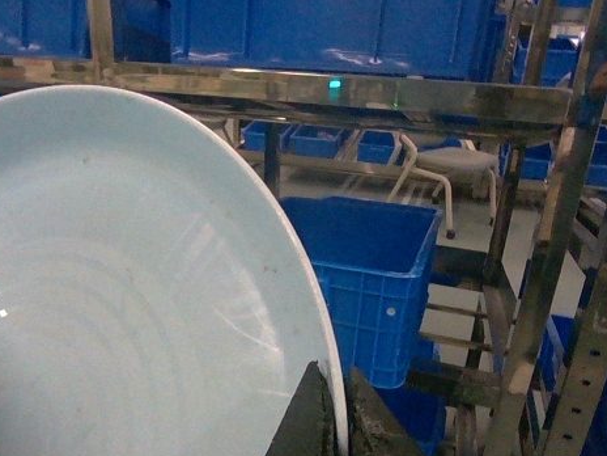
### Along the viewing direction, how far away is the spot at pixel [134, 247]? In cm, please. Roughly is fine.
13 cm

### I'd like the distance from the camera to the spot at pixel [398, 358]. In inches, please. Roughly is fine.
28 in

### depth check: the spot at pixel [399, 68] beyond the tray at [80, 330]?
yes

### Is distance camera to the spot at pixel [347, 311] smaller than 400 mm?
no

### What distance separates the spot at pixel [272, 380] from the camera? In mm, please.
105 mm

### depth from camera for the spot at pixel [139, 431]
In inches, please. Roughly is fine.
5 in

